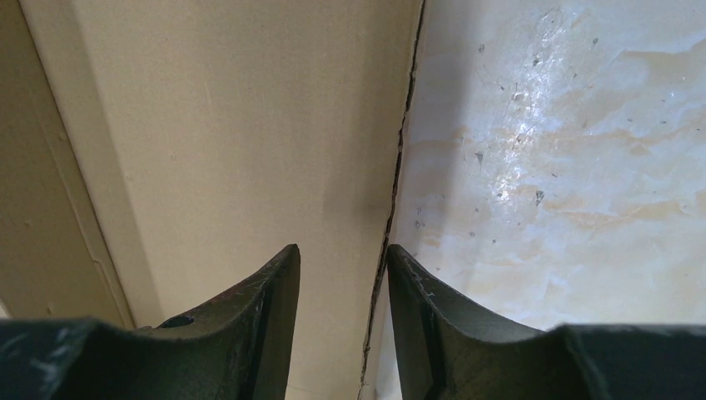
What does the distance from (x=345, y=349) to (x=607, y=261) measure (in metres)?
0.148

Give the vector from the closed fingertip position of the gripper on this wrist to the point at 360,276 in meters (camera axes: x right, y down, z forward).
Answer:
(0.007, 0.018, 0.040)

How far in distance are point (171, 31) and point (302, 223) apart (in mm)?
102

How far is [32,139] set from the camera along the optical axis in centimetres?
17.9

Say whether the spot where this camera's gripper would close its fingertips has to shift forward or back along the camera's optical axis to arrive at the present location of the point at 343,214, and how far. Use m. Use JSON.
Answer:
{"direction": "forward", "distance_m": 0.024}

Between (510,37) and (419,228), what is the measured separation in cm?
8.6

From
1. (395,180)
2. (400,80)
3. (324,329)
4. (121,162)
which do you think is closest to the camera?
(400,80)

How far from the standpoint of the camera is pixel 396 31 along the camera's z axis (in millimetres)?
131

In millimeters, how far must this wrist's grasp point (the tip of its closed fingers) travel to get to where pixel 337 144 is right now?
46

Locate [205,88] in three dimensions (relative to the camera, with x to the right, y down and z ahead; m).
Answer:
(-0.065, -0.050, 0.158)

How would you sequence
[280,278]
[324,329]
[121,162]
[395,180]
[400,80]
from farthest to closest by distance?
[324,329]
[121,162]
[395,180]
[400,80]
[280,278]

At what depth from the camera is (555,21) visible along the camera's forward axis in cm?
11.8

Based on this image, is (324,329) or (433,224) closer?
(433,224)

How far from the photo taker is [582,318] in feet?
0.563

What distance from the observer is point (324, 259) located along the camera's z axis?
18.9 cm

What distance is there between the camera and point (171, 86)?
0.530ft

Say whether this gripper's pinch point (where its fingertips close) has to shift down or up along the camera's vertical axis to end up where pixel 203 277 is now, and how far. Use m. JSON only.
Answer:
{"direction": "down", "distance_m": 0.025}

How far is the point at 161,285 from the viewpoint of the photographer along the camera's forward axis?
231 millimetres

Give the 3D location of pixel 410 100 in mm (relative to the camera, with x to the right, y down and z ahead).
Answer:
(22, -40, 141)

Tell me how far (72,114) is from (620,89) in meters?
0.245

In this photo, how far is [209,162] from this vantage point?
176 millimetres

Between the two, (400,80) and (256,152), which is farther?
(256,152)

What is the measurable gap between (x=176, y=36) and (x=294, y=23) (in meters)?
0.054

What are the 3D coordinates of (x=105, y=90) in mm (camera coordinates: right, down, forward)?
(-119, -54, 171)

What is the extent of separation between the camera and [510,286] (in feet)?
0.564

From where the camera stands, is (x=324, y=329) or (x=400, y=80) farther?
(x=324, y=329)

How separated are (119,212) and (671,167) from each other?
0.266 meters
